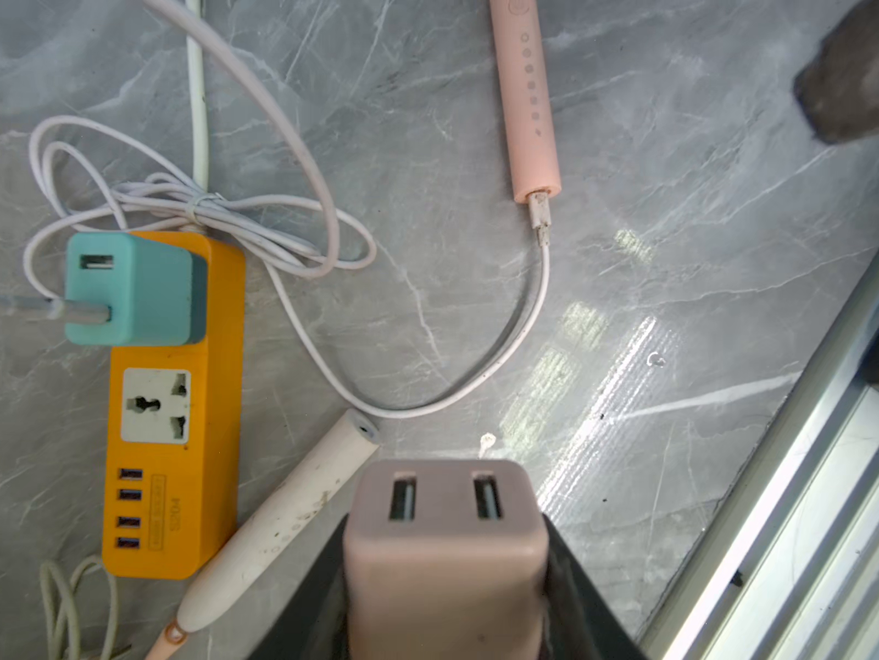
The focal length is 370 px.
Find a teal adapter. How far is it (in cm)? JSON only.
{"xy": [132, 289], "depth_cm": 13.6}
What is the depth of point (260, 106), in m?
0.213
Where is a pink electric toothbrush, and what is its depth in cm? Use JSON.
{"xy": [529, 103], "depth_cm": 18.8}
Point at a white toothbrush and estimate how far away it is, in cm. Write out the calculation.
Location: (279, 520)
Edges: (242, 524), (277, 556)
Apparent size = √((277 - 242)² + (556 - 524)²) = 47 px
Physical size ≈ 2.4 cm
Depth = focal length · physical size / apparent size = 370 · 2.4 / 47 = 18.9 cm
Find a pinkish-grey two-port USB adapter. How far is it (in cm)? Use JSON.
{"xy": [445, 542], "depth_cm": 6.8}
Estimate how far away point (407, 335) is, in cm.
20.8
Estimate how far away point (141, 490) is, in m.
0.181
